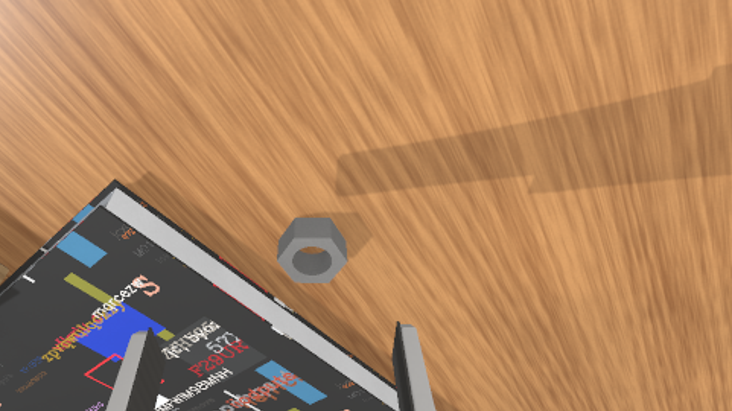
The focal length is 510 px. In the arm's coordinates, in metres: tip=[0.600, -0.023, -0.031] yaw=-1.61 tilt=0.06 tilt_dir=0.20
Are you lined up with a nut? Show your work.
Nut: pixel (312, 262)
Going straight down, the gripper lands at: (286, 203)
Error right in the image ≈ 0.008 m
Error up in the image ≈ -0.021 m
Image right, in the arm's axes = (cos(yaw), sin(yaw)) = (cos(-1.61), sin(-1.61)) = (-0.039, -0.999)
Image up, in the arm's axes = (-sin(yaw), cos(yaw)) = (0.999, -0.039)
Move = error right × image right + error up × image up = 0.008 × (-0.039, -0.999) + (-0.021) × (0.999, -0.039) = (-0.021, -0.007) m
Target = tip + move = (0.600, -0.023) + (-0.021, -0.007) = (0.579, -0.030) m
Distance to move = √((-0.021)² + (-0.007)²) = 0.022 m
Lined up (within 0.02 m)? 0.022 ≥ 0.02, so no
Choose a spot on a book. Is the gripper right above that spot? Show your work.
Book: pixel (219, 379)
Going straight down, the gripper lands at: (286, 203)
Error right in the image ≈ -0.029 m
Error up in the image ≈ -0.072 m
Image right, in the arm's axes = (cos(yaw), sin(yaw)) = (cos(-1.61), sin(-1.61)) = (-0.039, -0.999)
Image up, in the arm's axes = (-sin(yaw), cos(yaw)) = (0.999, -0.039)
Move = error right × image right + error up × image up = -0.029 × (-0.039, -0.999) + (-0.072) × (0.999, -0.039) = (-0.071, 0.032) m
Target = tip + move = (0.600, -0.023) + (-0.071, 0.032) = (0.529, 0.009) m
Distance to move = √((-0.071)² + 0.032²) = 0.078 m
Lined up (within 0.02 m)? 0.078 ≥ 0.02, so no
